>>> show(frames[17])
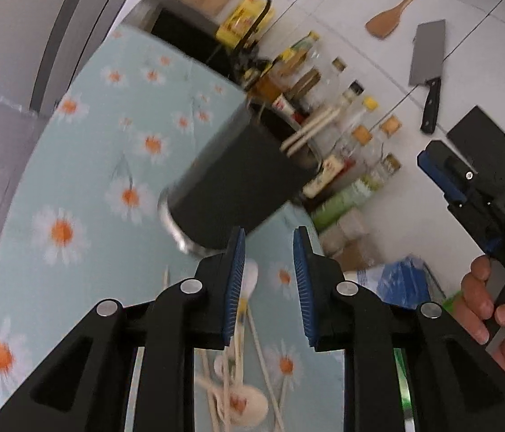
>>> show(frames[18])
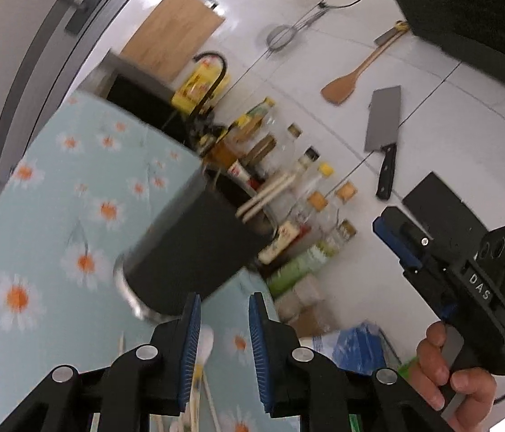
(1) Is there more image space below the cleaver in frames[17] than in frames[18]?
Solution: Yes
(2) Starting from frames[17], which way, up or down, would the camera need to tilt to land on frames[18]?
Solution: Up
